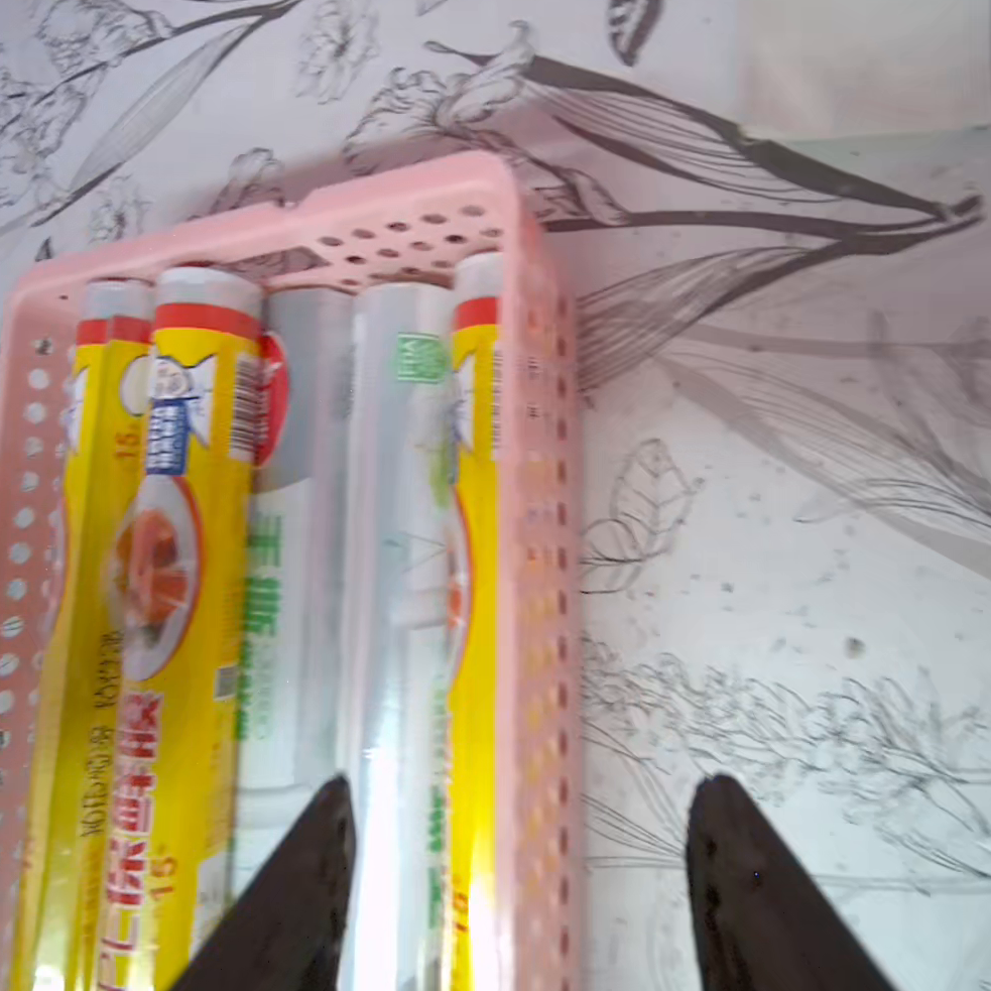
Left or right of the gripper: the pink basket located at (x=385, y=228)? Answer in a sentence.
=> To bring the tool in line with the pink basket located at (x=385, y=228), nudge it left.
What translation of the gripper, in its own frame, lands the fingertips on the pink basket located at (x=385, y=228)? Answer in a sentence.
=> The hand-frame displacement from the fingertips to the pink basket located at (x=385, y=228) is 5.2 cm left, 4.1 cm up and 18.1 cm forward.
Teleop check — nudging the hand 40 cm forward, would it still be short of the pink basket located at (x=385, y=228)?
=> no
